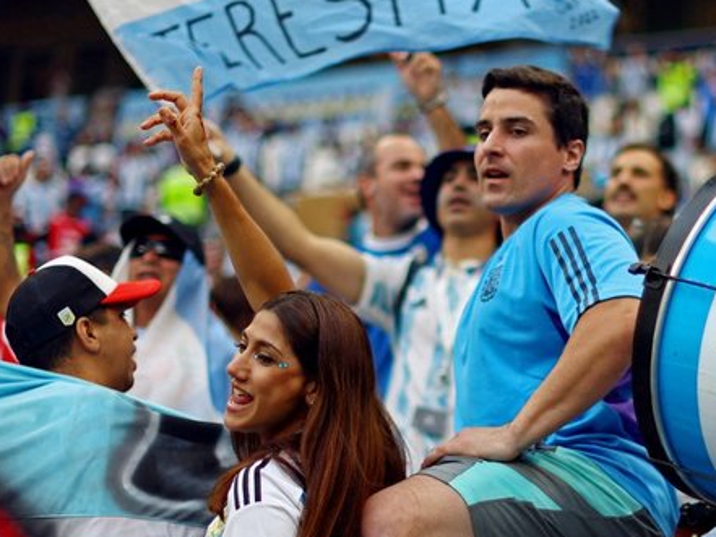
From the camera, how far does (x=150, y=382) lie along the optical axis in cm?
629

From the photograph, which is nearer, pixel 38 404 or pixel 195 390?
pixel 38 404

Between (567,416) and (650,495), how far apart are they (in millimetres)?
333

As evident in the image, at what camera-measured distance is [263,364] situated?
391 centimetres

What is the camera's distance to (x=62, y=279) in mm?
4755

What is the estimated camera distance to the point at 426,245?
6.40 m

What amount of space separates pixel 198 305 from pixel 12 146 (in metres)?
19.4

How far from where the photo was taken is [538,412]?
391cm

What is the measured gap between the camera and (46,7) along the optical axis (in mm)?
31408

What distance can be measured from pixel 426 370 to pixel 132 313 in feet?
3.77

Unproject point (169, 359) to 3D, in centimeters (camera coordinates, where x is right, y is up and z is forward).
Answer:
(-62, -30, 638)

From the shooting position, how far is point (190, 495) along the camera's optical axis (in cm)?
443

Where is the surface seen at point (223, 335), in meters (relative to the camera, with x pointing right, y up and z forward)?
(-0.47, -0.24, 6.73)

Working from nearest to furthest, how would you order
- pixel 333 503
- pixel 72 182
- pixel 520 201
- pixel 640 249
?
pixel 333 503
pixel 520 201
pixel 640 249
pixel 72 182

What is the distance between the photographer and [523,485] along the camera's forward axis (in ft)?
12.7

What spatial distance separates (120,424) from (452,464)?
2.83 feet

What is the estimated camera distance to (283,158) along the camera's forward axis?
21.5m

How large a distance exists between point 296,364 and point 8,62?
92.9 ft

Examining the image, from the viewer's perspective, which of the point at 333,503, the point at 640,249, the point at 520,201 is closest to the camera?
the point at 333,503

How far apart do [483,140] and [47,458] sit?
1.25 meters

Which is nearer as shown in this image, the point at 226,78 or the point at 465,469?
the point at 465,469

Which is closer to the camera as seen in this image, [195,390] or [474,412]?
[474,412]

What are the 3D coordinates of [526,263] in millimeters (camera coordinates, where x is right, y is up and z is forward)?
(377, 11, 4210)
